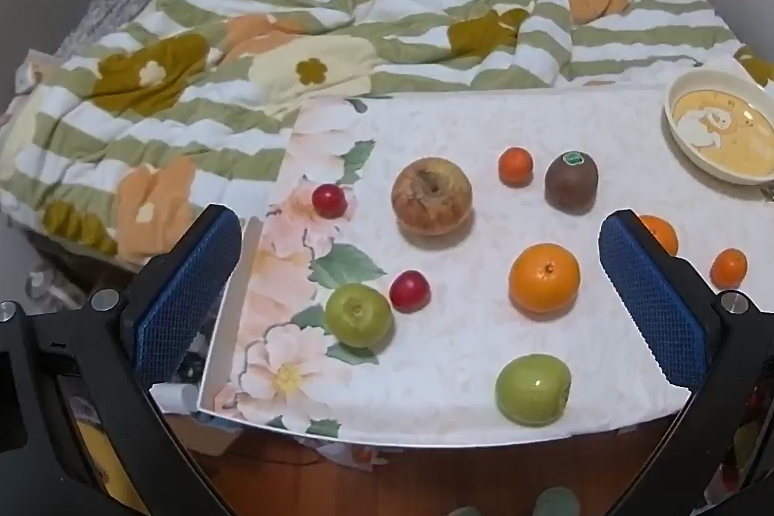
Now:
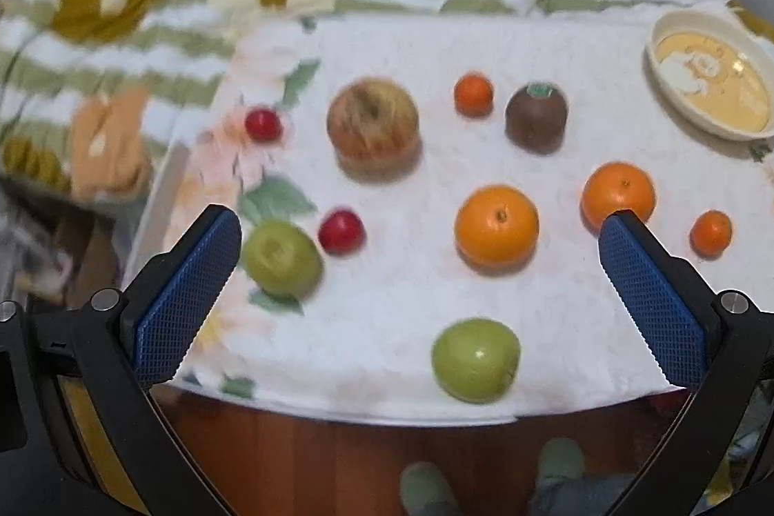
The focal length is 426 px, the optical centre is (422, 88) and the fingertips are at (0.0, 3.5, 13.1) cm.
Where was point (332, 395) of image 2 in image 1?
[408, 429]
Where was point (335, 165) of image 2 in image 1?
[398, 234]
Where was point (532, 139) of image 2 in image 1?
[569, 202]
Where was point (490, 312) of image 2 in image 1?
[543, 349]
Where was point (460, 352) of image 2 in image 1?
[522, 383]
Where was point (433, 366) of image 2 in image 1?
[497, 398]
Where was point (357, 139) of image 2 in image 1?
[422, 212]
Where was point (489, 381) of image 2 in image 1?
[547, 405]
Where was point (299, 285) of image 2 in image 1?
[376, 338]
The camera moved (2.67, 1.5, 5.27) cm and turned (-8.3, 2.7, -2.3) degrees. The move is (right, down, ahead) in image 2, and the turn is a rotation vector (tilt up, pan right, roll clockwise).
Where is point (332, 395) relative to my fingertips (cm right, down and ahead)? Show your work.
Same point in image 1: (408, 429)
Lens distortion: too large to triangulate
Estimated depth ≈ 21.4 cm
Right of the camera ≈ -5.8 cm
Down from the camera ≈ 19.6 cm
Offset = (right, down, depth) − fingertips = (-5.8, 19.6, 21.4) − (0.0, 3.5, 13.1) = (-5.8, 16.1, 8.3) cm
Would closing now pinch that exact spot? no
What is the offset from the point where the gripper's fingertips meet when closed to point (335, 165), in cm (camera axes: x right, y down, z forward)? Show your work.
Same point in image 1: (398, 234)
Lens distortion: small
Corrected for the turn = (398, 234) rotated by (8.3, -2.7, 2.3) degrees = (375, 167)
Shift in x = 375 − 335 = 40 px
Pixels from centre = 375 − 422 = -47 px
Depth = (focal length × move right − pixels from centre × move ahead) / shift = (426 × 2.67 − (-47) × 5.27) / 40 = (1137.42 − (-247.69)) / 40 = 1385.11 / 40 = 34.6 cm
Right of the camera ≈ -7.3 cm
Down from the camera ≈ 6.5 cm
Offset = (right, down, depth) − fingertips = (-7.3, 6.5, 34.6) − (0.0, 3.5, 13.1) = (-7.3, 3.0, 21.5) cm
Would closing now pinch that exact spot? no
